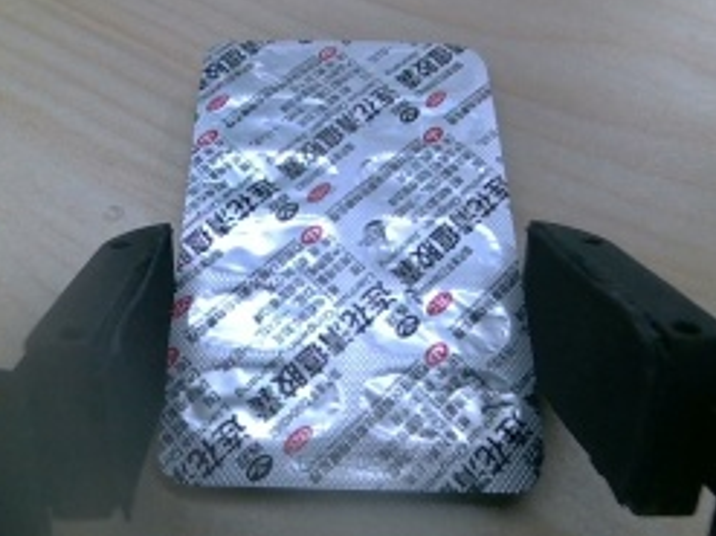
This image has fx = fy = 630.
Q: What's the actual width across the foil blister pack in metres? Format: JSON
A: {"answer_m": 0.051}
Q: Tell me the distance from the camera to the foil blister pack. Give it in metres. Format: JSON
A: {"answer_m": 0.088}
